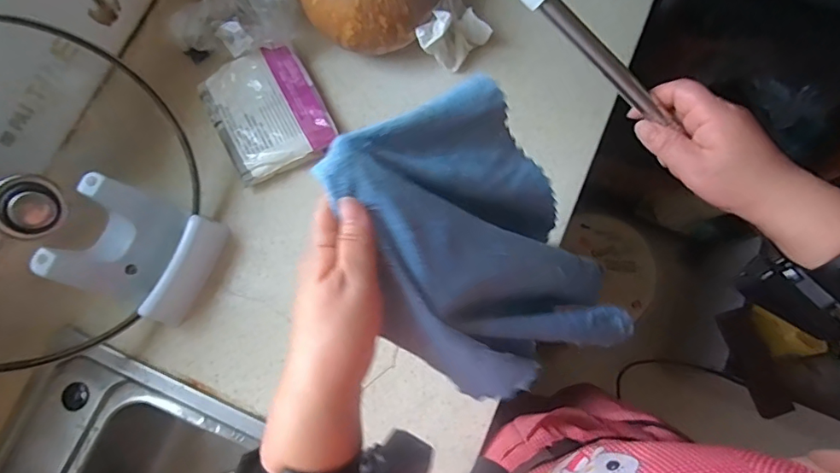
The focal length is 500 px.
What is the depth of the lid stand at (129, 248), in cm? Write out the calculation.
Opposite edges: (35, 251), (187, 314)
True size ≈ 17.7 cm
Apparent size = √((187 − 35)² + (314 − 251)²) = 165 px
Depth = focal length × true size ÷ apparent size = 500 × 17.7 ÷ 165 = 53.6 cm
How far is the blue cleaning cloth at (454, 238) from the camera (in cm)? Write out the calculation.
Opposite edges: (390, 118), (527, 389)
True size ≈ 23.3 cm
Apparent size = √((527 − 390)² + (389 − 118)²) = 304 px
Depth = focal length × true size ÷ apparent size = 500 × 23.3 ÷ 304 = 38.3 cm
